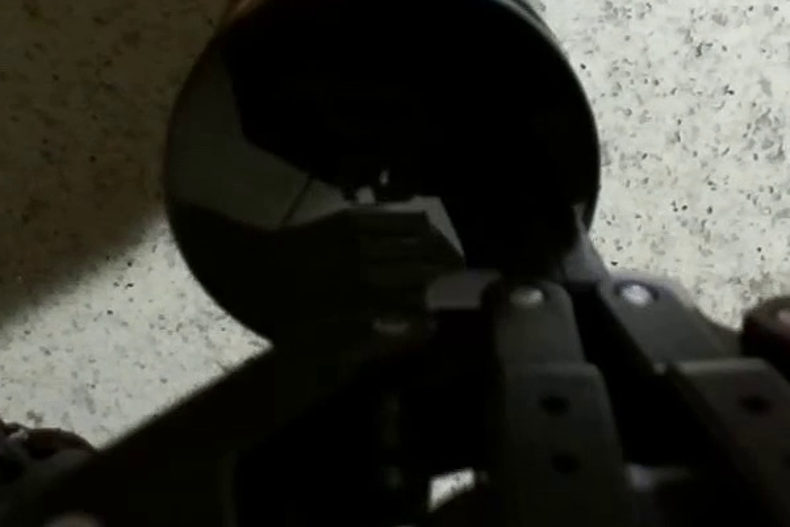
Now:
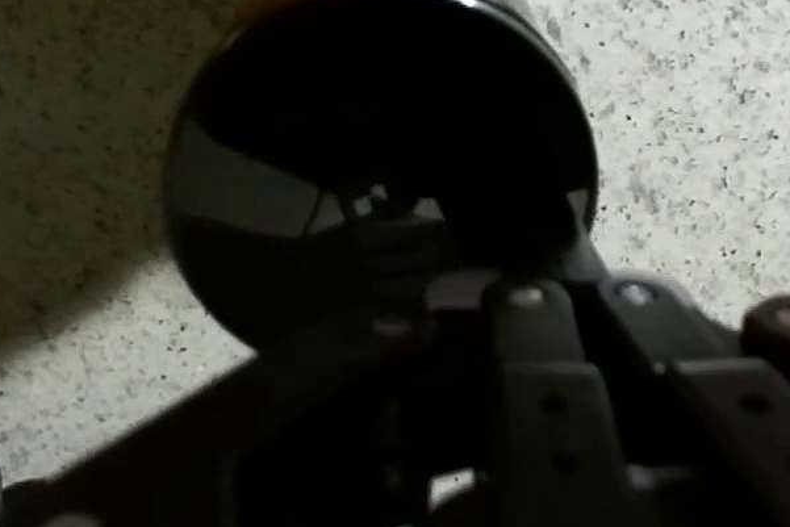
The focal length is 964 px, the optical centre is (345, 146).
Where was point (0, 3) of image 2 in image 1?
out of view
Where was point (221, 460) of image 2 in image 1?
on the gripper
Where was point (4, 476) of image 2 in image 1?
out of view
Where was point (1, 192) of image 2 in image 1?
out of view
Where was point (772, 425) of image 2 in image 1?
on the gripper
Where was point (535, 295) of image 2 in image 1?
on the gripper
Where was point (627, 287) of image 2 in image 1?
on the gripper
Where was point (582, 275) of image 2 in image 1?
on the gripper
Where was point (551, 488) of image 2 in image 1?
on the gripper
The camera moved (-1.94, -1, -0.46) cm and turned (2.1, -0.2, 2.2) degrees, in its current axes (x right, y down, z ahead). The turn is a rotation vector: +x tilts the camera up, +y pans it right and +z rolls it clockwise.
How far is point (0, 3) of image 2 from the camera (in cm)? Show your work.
In image 1: out of view, so can't triangulate
Estimated depth ≈ 38.0 cm
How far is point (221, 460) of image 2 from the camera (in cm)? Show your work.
In image 1: it moves with the camera, so can't triangulate
Estimated depth ≈ 9.5 cm
